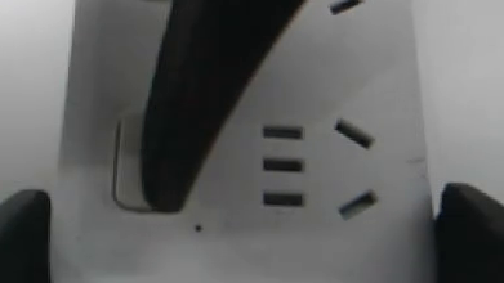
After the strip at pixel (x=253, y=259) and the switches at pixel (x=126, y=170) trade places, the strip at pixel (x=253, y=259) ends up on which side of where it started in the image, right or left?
left

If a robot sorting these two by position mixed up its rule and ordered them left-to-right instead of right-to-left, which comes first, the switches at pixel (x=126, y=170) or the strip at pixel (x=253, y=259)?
the switches

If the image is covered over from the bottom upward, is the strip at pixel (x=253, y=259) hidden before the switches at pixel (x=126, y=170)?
yes

